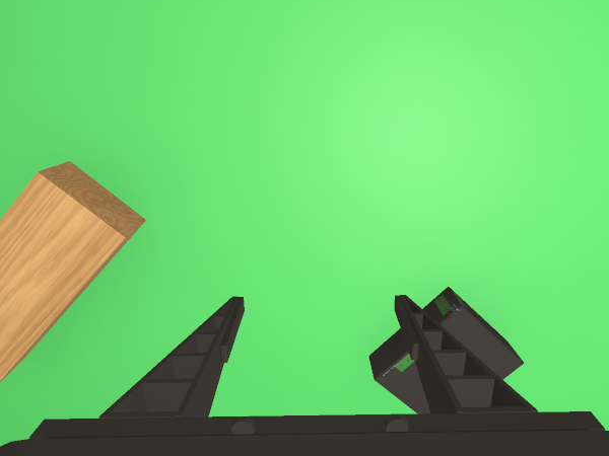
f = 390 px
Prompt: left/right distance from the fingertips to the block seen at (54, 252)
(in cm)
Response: 11.6 centimetres left

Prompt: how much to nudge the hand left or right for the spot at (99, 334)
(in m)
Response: 0.119 metres left

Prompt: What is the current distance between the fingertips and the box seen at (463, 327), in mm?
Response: 84 millimetres

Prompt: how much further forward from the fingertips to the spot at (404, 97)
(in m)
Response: 0.048 metres

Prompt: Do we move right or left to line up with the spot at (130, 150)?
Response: left

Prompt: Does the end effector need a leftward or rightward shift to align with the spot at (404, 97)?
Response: right

